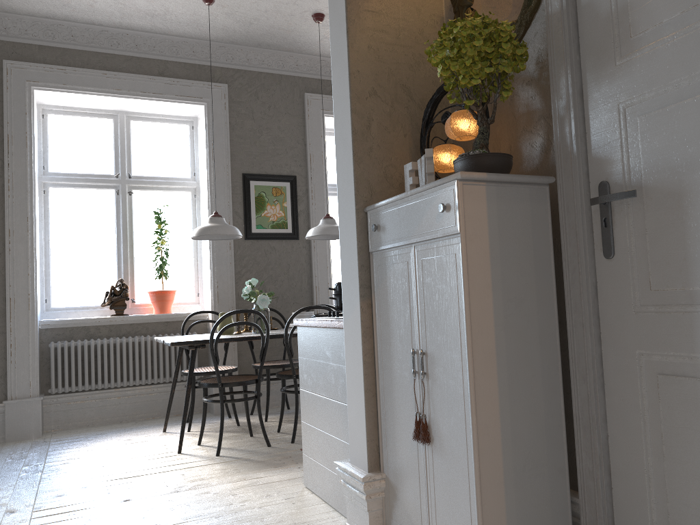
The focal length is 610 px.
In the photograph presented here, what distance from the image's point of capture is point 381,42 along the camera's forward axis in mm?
2431

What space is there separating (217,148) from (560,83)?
13.6ft

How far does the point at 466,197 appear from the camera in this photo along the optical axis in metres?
1.77

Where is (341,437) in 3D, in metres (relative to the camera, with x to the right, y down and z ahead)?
(-0.15, 0.76, 2.63)

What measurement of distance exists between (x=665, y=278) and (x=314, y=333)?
1.71 m

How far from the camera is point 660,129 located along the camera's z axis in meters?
1.61

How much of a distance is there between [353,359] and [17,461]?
2.90 meters

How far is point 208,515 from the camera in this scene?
2.73 meters

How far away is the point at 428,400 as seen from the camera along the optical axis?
195 centimetres

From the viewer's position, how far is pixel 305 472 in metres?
3.08

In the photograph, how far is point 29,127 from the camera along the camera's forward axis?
15.9 ft

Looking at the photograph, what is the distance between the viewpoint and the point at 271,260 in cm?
564

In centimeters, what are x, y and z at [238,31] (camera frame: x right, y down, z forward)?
(-119, -199, 522)

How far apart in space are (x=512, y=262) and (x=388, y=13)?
1246 mm

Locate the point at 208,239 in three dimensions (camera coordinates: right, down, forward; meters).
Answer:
(-1.29, -0.18, 4.66)

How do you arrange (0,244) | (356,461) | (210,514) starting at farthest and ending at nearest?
(0,244)
(210,514)
(356,461)

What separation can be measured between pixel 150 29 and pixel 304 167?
1.77 m

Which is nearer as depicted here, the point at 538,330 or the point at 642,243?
the point at 642,243

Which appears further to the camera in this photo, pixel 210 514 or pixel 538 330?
pixel 210 514

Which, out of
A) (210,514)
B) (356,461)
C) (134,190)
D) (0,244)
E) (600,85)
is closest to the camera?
(600,85)

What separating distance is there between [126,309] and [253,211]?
1.42 metres

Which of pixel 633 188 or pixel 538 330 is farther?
pixel 538 330

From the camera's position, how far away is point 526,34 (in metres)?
2.11
